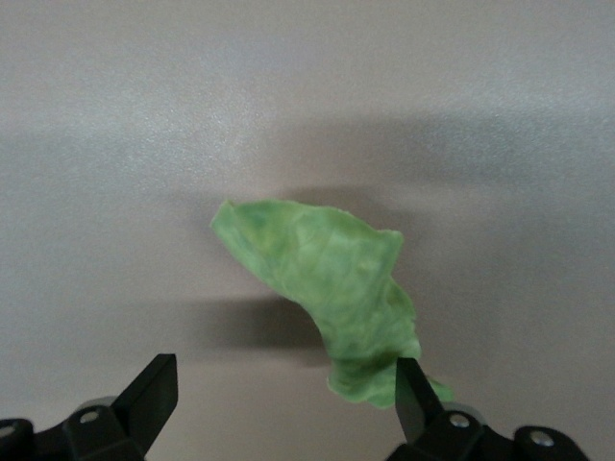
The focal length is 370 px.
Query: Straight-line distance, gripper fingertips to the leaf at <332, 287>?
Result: About 0.059 metres
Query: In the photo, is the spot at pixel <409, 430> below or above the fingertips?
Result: Below
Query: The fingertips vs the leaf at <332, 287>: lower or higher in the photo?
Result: Lower
